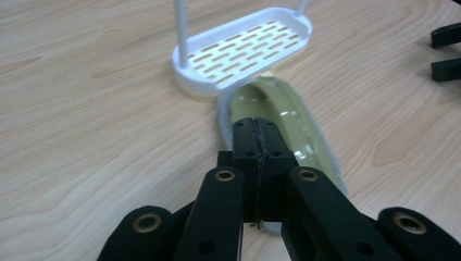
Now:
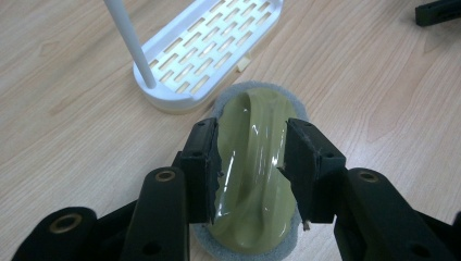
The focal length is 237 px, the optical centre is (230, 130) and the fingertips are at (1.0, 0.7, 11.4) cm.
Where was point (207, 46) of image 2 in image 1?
[238, 54]
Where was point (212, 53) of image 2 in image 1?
[241, 60]
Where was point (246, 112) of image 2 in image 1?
[255, 101]
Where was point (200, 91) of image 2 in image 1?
[223, 83]
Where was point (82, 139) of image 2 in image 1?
[111, 101]
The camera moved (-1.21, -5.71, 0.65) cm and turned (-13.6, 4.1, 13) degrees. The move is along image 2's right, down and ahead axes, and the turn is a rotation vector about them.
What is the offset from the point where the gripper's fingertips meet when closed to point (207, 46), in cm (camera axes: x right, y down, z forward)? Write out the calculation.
In image 1: (238, 54)
Lens distortion: small
Without the rotation = (238, 54) rotated by (13.6, -4.1, -13) degrees = (195, -12)
Parallax in y = -12 − 46 = -58 px
Pixels from centre = -12 − 130 = -142 px
Depth = (focal length × move down − pixels from centre × move ahead) / parallax = (237 × (-5.71) − (-142) × 0.65) / (-58) = (-1353.27 − (-92.3)) / (-58) = -1260.97 / (-58) = 21.7 cm
Right of the camera = (x − centre x) × depth / focal length = (207 − 230) × 21.7 / 237 = -2.1 cm
Down from the camera = (y − centre y) × depth / focal length = (46 − 130) × 21.7 / 237 = -7.7 cm
From the fingertips = (right, down, depth) − fingertips = (-2.1, -7.7, 21.7) − (1.0, 0.7, 11.4) = (-3.1, -8.4, 10.3) cm
Would closing now pinch that exact spot? no
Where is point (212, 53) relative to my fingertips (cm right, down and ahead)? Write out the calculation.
In image 1: (241, 60)
Lens distortion: small
Without the rotation = (241, 60) rotated by (13.6, -4.1, -13) degrees = (200, -6)
Parallax in y = -6 − 53 = -59 px
Pixels from centre = -6 − 130 = -136 px
Depth = (focal length × move down − pixels from centre × move ahead) / parallax = (237 × (-5.71) − (-136) × 0.65) / (-59) = (-1353.27 − (-88.4)) / (-59) = -1264.87 / (-59) = 21.4 cm
Right of the camera = (x − centre x) × depth / focal length = (212 − 230) × 21.4 / 237 = -1.6 cm
Down from the camera = (y − centre y) × depth / focal length = (53 − 130) × 21.4 / 237 = -7.0 cm
From the fingertips = (right, down, depth) − fingertips = (-1.6, -7.0, 21.4) − (1.0, 0.7, 11.4) = (-2.6, -7.7, 10.0) cm
Would closing now pinch that exact spot? no
